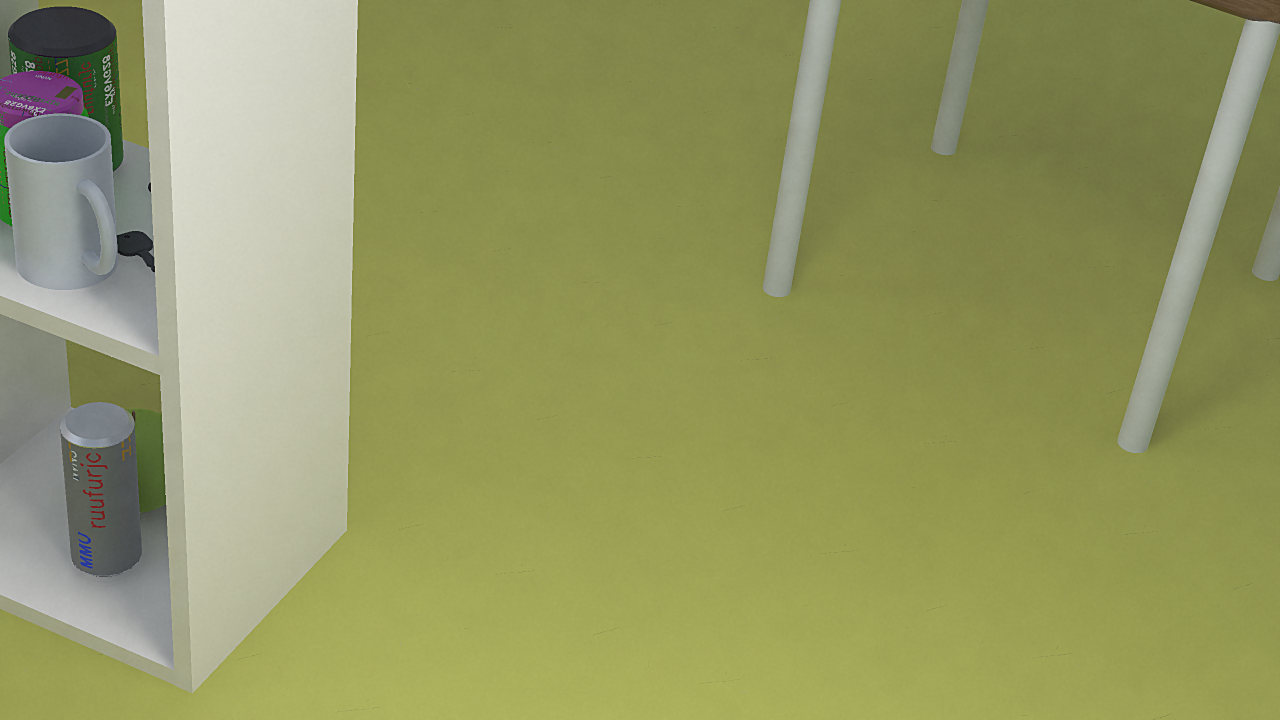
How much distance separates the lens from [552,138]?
2176 mm

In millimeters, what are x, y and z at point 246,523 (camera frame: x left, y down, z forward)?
(286, 119, 1447)

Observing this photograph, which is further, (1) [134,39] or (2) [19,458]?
(1) [134,39]

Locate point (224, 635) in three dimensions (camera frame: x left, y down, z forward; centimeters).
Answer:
(30.8, 20.4, 147.4)

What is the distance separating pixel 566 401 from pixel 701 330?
0.181 metres

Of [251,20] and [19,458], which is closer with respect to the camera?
[251,20]

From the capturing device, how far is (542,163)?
2130mm

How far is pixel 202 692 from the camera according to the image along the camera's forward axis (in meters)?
1.458

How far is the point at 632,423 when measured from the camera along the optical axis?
1.774 metres

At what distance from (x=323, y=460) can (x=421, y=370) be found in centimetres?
28.4

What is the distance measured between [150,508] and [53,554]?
8.1 cm

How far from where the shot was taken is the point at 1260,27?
5.143ft

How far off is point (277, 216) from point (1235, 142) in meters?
0.789

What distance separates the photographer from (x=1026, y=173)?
7.284 feet

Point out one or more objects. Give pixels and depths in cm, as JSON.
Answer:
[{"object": "can", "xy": [101, 488], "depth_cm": 146.8}]

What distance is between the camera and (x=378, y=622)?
1.536 metres

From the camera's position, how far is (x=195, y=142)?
1215 millimetres

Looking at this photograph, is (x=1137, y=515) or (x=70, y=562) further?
(x=1137, y=515)
